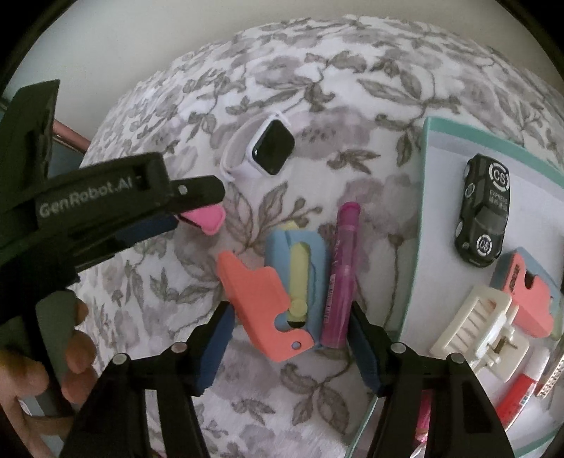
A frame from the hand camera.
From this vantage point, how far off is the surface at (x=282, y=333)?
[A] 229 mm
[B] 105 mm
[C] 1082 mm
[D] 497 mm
B

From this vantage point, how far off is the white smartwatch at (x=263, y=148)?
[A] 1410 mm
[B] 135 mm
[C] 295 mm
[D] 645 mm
B

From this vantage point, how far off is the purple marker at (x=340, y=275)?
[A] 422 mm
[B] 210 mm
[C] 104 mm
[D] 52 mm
C

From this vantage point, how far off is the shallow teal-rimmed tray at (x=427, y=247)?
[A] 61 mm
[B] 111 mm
B

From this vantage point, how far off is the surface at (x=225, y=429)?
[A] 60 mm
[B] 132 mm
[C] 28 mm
B

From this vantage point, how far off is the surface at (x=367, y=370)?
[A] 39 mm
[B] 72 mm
B

